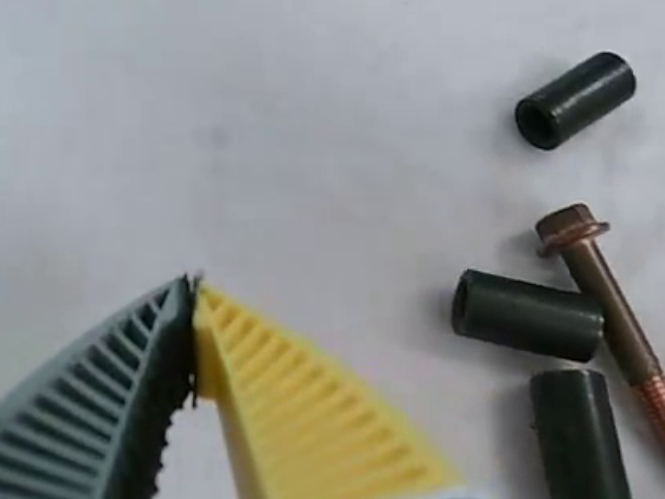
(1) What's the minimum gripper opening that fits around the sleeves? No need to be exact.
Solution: 2 centimetres
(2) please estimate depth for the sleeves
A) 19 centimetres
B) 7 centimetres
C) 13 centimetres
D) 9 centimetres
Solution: A
